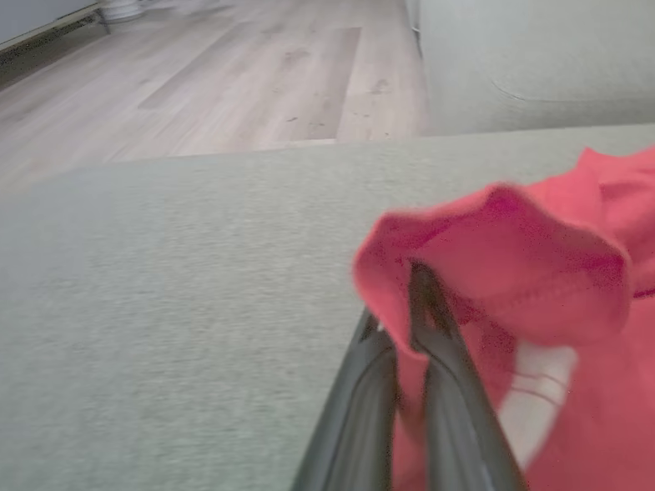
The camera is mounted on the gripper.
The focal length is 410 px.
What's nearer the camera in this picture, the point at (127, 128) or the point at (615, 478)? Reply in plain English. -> The point at (615, 478) sits closer.
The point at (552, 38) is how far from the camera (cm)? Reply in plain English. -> Depth: 47.8 cm.
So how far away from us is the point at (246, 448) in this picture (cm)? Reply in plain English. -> 13.6 cm, roughly.
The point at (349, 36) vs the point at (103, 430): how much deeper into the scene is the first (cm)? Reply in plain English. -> 176.4 cm behind.
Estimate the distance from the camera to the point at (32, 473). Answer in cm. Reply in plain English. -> Approximately 14.8 cm.
